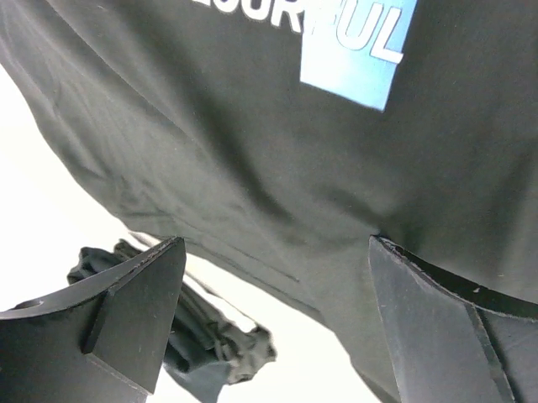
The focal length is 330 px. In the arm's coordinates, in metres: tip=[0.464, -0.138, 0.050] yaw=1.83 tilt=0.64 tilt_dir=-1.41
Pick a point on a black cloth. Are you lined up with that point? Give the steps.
Black cloth: pixel (174, 107)
Going straight down, the gripper lands at: (299, 217)
Offset right in the image ≈ -0.060 m
Offset up in the image ≈ 0.046 m
Image right, in the arm's axes = (cos(yaw), sin(yaw)) = (cos(1.83), sin(1.83)) = (-0.256, 0.967)
Image up, in the arm's axes = (-sin(yaw), cos(yaw)) = (-0.967, -0.256)
Move = offset right · image right + offset up · image up = -0.060 · (-0.256, 0.967) + 0.046 · (-0.967, -0.256) = (-0.029, -0.070) m
Goal = tip + move = (0.464, -0.138) + (-0.029, -0.070) = (0.435, -0.208) m
Length of the move = √((-0.029)² + (-0.070)²) = 0.076 m
Lined up (within 0.02 m)? 0.076 ≥ 0.02, so no
